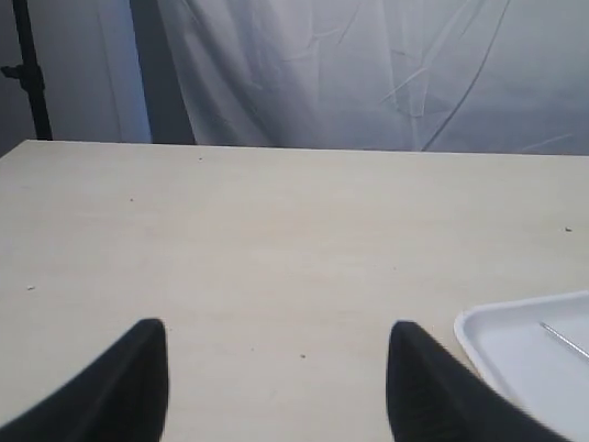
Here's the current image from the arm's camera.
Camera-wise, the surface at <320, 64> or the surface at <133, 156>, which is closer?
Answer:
surface at <133, 156>
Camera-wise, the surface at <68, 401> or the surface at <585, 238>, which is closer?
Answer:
surface at <68, 401>
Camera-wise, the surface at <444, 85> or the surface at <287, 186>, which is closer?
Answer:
surface at <287, 186>
